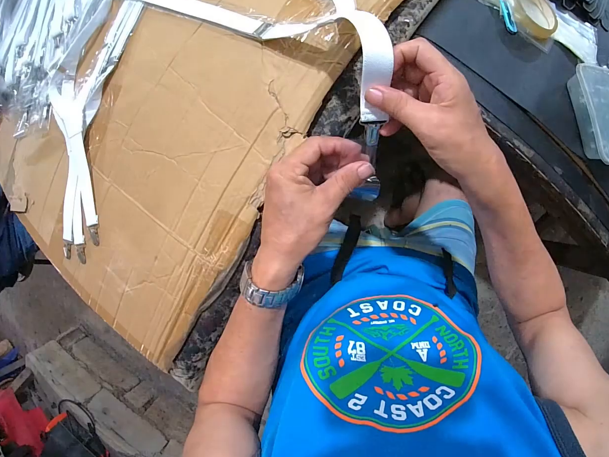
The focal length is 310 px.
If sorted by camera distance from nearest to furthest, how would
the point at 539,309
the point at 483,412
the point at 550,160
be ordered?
the point at 483,412, the point at 539,309, the point at 550,160

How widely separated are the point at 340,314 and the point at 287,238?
0.133 meters

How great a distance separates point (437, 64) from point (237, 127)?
0.245 metres

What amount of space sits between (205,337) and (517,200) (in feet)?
1.379

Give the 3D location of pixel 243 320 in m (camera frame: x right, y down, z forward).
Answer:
(-0.063, 0.093, 0.299)

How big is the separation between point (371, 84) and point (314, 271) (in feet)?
1.082

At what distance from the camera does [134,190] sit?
15.19 inches

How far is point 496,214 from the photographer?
0.234m

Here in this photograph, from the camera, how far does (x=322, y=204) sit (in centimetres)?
27.1

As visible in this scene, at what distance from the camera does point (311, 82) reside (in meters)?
0.338

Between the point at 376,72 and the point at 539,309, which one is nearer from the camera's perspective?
the point at 376,72

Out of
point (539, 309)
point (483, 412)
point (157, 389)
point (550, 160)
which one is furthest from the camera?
point (157, 389)

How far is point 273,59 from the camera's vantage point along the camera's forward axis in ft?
1.116

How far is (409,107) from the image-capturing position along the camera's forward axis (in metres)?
0.217

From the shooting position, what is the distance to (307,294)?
0.493 m

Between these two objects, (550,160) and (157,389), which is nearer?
(550,160)

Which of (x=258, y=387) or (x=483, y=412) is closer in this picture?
(x=483, y=412)

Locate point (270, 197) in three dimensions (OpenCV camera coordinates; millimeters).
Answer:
(-31, -28, 273)

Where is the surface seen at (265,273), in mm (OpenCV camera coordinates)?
(-36, 40, 277)

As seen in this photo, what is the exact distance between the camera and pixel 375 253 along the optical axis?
1.650 feet

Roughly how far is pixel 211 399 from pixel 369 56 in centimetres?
38.1

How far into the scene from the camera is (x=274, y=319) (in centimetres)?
30.5

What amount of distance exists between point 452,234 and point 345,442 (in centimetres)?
45.6
